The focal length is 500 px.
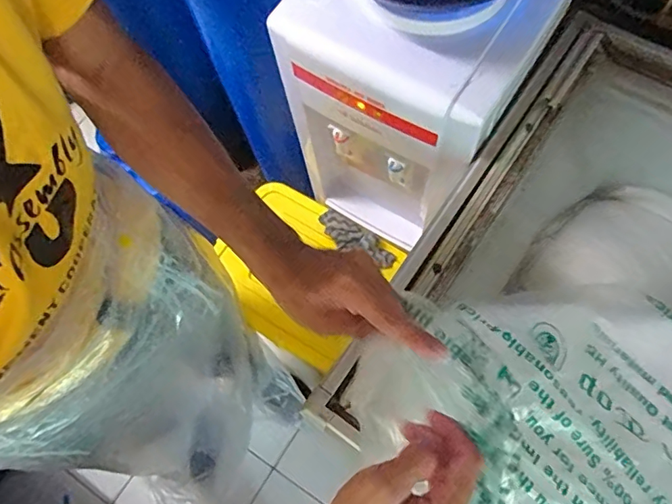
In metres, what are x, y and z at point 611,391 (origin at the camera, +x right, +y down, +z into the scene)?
(0.272, 0.138, 0.487)

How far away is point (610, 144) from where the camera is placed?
0.73 metres

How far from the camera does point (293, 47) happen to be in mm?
627

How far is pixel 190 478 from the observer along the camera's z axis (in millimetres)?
1170

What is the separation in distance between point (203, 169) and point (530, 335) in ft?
1.13

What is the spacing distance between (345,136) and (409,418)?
0.48 m

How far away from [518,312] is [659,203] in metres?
0.40

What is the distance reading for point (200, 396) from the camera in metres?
0.95

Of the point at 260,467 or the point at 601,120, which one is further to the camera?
the point at 260,467

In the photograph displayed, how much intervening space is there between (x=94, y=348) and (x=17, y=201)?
221 millimetres

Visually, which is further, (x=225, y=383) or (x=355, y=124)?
(x=225, y=383)

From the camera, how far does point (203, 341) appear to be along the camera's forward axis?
0.77 metres

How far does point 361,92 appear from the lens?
608 mm

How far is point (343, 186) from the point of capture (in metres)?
1.05

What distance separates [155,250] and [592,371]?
18.96 inches

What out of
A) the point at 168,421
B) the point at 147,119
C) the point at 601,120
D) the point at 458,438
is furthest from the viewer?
the point at 168,421

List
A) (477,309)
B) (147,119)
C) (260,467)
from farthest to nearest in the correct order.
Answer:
(260,467)
(477,309)
(147,119)

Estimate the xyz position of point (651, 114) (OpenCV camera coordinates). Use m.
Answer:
(0.437, -0.191, 0.680)

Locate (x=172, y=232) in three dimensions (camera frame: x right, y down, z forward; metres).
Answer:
(-0.196, -0.023, 0.598)

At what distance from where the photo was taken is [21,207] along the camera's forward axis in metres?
0.31

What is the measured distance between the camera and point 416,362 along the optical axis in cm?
38.9

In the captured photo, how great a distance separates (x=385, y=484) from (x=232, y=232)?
0.23 metres

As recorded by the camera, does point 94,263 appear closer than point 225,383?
Yes
